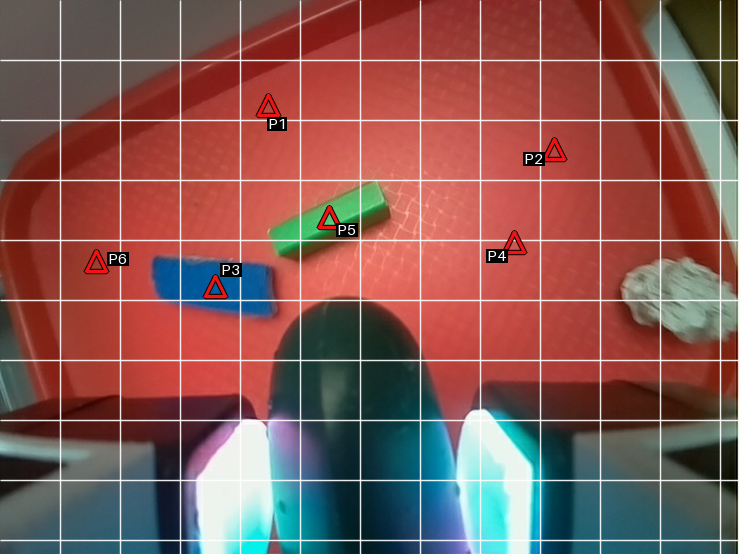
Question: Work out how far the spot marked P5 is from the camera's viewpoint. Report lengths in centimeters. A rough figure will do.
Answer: Depth: 19 cm.

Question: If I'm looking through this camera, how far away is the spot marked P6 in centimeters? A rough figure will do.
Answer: About 24 cm from the camera.

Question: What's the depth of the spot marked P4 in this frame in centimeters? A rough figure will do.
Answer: The depth is 21 cm.

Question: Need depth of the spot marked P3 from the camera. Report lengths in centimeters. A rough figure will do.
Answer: Roughly 21 cm from the viewpoint.

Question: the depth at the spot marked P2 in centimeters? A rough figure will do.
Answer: I'd say 20 cm.

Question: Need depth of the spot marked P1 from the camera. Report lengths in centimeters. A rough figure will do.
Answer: Its depth is about 22 cm.

